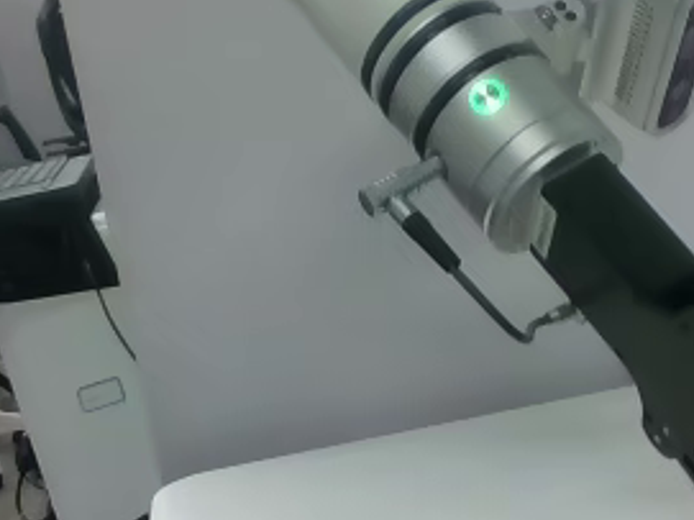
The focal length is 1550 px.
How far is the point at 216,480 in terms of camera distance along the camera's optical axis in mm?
786

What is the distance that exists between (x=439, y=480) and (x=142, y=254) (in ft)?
0.695

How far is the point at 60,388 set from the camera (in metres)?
1.620

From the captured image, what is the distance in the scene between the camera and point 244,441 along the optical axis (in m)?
0.848

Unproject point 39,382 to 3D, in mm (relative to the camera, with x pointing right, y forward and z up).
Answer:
(-318, 1621, -127)

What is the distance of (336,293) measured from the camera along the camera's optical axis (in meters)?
0.837

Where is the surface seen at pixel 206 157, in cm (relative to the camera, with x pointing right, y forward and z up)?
(-7.4, 82.2, 5.4)

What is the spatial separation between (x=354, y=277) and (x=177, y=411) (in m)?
0.121

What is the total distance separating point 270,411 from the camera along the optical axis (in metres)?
0.848

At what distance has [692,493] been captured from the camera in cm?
65.1

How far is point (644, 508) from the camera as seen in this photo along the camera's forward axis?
646 millimetres

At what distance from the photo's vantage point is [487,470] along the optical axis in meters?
0.735

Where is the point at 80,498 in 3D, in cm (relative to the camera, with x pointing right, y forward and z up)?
(-28.0, 164.7, -25.1)

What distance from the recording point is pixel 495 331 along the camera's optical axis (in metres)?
0.843

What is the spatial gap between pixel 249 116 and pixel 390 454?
19.2 cm

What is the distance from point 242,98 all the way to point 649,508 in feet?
1.027

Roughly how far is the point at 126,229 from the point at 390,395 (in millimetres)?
168
